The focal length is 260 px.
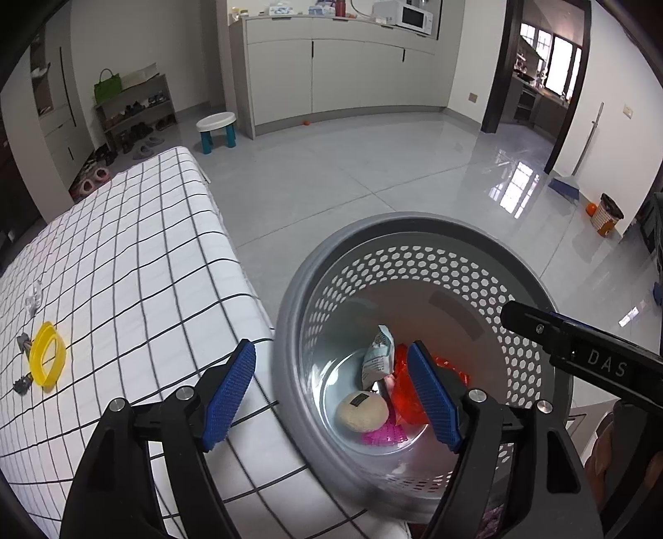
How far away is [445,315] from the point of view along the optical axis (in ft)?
1.04

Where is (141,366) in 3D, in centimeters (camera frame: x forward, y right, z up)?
(15.6, -15.7, -7.3)

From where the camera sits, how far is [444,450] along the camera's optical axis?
283 millimetres

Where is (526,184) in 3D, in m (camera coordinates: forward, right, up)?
(1.314, 1.366, 0.657)

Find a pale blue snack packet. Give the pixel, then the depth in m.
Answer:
(378, 361), 0.317 m

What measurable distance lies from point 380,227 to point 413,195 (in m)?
0.95

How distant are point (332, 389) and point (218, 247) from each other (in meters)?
0.27

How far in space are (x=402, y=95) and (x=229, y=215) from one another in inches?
71.77

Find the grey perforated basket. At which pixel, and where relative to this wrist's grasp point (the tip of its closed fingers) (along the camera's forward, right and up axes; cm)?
(413, 232), offset (11.3, 8.2, 8.0)

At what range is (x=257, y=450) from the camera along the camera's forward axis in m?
0.13

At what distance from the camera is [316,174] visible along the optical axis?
3.711ft

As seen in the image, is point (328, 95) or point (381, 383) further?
point (328, 95)

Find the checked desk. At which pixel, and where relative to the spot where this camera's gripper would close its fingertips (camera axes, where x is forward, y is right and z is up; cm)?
(124, 269), offset (8.4, -23.1, 4.4)

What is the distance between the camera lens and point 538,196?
1236mm

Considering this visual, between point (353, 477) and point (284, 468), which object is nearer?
point (353, 477)

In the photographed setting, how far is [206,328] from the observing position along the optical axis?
180mm

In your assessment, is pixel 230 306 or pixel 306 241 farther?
pixel 306 241

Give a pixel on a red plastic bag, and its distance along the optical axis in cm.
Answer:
(403, 390), 32.6 cm

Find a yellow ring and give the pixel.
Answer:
(46, 360)

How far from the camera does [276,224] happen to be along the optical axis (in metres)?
0.92

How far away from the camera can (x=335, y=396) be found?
0.36 metres

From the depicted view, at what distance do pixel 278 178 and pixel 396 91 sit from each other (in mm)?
1449
